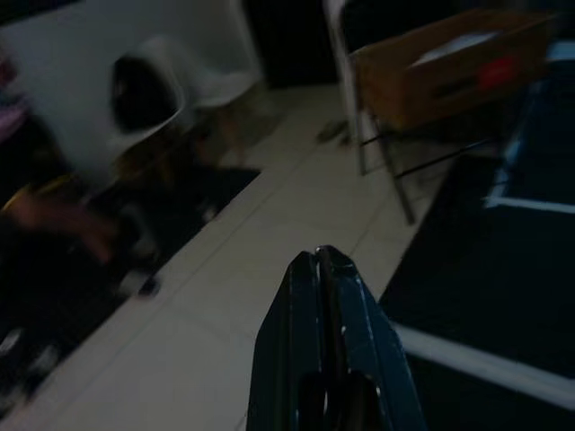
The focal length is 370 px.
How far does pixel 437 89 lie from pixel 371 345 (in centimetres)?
105.5

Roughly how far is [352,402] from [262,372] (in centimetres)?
1.7

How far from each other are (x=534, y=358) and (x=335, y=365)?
1013 millimetres

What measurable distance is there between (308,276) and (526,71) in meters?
1.217

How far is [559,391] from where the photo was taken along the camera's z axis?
0.792 metres

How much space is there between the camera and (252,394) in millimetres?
68

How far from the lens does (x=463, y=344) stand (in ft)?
3.029

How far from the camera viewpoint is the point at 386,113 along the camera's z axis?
42.61 inches

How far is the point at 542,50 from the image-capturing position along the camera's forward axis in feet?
3.303

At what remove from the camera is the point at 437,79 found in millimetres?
969

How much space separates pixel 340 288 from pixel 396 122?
1.038 m

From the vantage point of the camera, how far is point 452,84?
0.988 meters

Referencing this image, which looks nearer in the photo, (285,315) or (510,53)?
(285,315)

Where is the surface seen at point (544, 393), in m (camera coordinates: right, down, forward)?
(0.545, 0.386, 0.796)

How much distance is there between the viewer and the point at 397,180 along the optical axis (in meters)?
1.279

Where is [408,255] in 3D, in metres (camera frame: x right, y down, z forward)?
(0.382, 0.132, 1.205)

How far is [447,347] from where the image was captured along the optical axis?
927 millimetres

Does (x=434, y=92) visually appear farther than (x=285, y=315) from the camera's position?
Yes

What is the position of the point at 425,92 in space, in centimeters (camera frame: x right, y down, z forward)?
(35.6, -32.7, 97.8)
